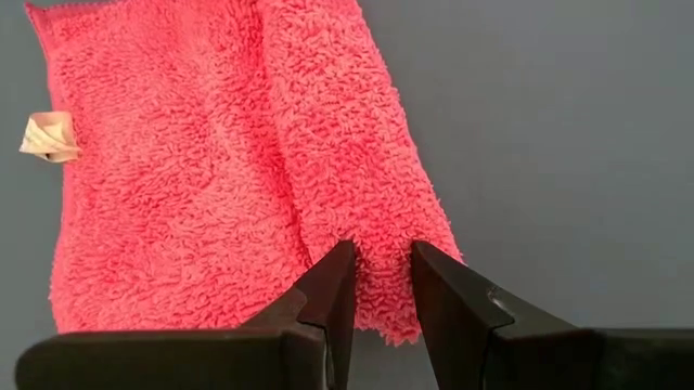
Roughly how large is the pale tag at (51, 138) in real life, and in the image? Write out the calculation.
True size ~ 2.0 cm
Edges: (46, 159), (60, 111)
Size in the image = sqrt((60 - 46)**2 + (159 - 111)**2) = 50 px
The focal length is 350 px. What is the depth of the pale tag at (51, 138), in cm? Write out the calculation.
Depth = focal length * true size / size in the image = 350 * 2.0 / 50 = 14.0 cm
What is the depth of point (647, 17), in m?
0.136
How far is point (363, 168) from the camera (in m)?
0.111
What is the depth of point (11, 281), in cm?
13.2
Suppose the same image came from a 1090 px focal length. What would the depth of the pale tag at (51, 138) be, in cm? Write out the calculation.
Depth = focal length * true size / size in the image = 1090 * 2.0 / 50 = 43.6 cm
